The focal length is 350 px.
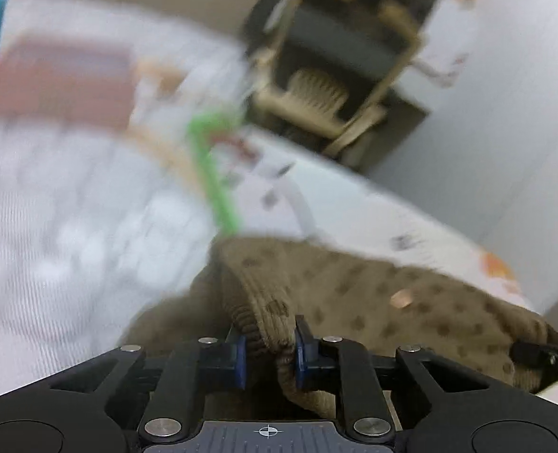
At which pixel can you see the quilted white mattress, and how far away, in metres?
(28,220), 0.237 metres

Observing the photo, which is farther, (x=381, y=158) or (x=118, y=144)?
(x=381, y=158)

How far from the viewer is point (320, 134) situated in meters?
1.228

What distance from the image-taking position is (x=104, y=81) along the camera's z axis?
1.207 feet

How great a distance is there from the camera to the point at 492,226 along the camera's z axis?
1.068 metres

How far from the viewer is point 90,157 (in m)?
0.336

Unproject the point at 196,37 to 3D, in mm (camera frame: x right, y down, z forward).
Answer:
(-279, -660, 1086)

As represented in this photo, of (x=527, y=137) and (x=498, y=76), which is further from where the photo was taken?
(x=498, y=76)

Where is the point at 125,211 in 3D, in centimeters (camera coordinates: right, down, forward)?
(-13.8, -1.4, 30.0)

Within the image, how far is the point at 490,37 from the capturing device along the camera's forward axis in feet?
4.122

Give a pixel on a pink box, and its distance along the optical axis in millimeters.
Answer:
[61, 82], 340 millimeters

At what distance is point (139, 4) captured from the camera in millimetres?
1176

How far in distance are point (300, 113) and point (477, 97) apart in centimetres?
82.3

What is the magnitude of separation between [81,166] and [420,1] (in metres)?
2.001

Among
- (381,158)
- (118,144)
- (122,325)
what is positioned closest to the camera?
(122,325)

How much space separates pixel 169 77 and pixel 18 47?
25.4 centimetres

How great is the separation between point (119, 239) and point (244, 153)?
0.739 feet

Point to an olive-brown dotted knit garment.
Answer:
(385, 295)

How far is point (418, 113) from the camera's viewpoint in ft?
5.628

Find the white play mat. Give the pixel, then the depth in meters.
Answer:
(361, 209), 0.479 meters

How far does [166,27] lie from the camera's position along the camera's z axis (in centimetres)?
107.2
